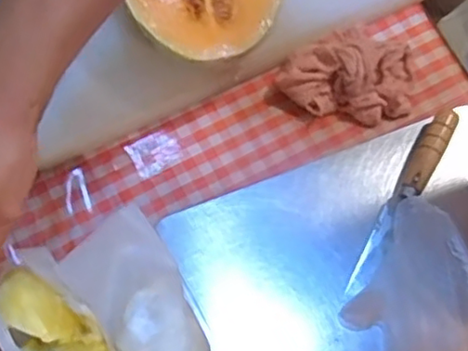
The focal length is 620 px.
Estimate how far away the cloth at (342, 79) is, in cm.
58.6
